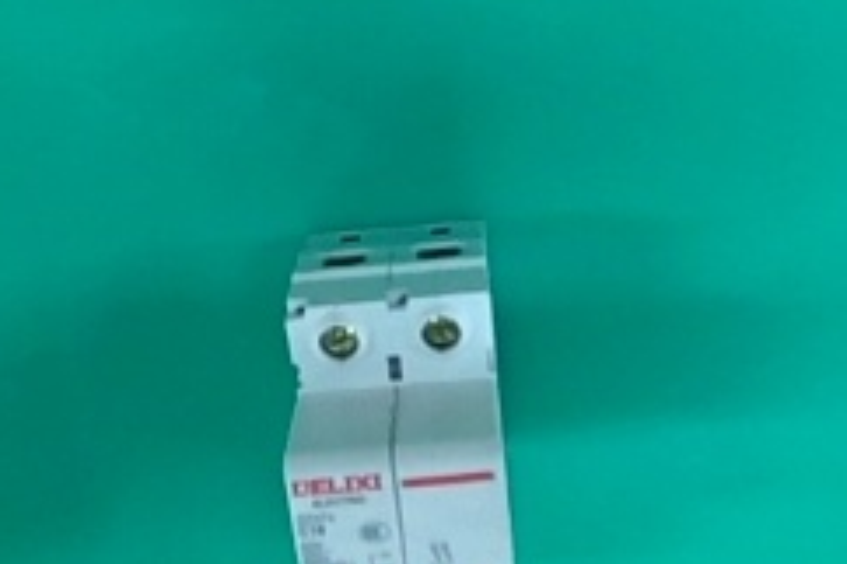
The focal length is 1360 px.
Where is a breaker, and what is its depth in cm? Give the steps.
Position in the image: (397, 474)
Edges: (285, 474), (501, 455)
Size in the image = √((501 - 285)² + (474 - 455)²) = 217 px
Physical size ≈ 3.5 cm
Distance from the camera = focal length · physical size / size in the image = 1360 · 3.5 / 217 = 21.9 cm
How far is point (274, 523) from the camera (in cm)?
29.4
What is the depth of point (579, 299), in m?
0.28
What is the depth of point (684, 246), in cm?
27.3
